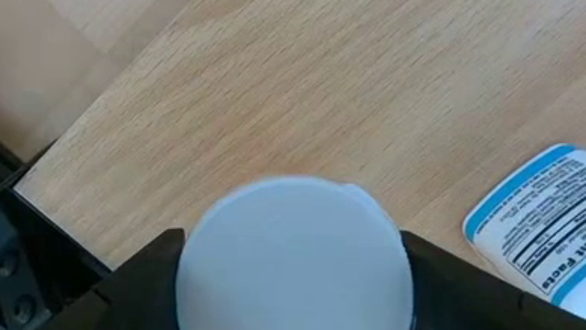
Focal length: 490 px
Relative to the camera, the spot at pixel x=53, y=172 sits at a depth of 6.3in.
Measured from the camera, the closer of the spot at pixel x=256, y=317 and the spot at pixel x=50, y=264 is the spot at pixel x=256, y=317.
Between the spot at pixel x=300, y=174 and the spot at pixel x=476, y=284, the one that lies farther from the camera is the spot at pixel x=300, y=174.
From the orange bottle at x=294, y=291 to the spot at pixel x=53, y=172 it is 4.3in.
Measured from the camera, the orange bottle at x=294, y=291 is 3.6in away.
The Euclidean distance from the spot at pixel x=50, y=264 to the spot at pixel x=371, y=276 measures 4.9in.
The range from the camera to the spot at pixel x=371, y=276 is 3.6in.
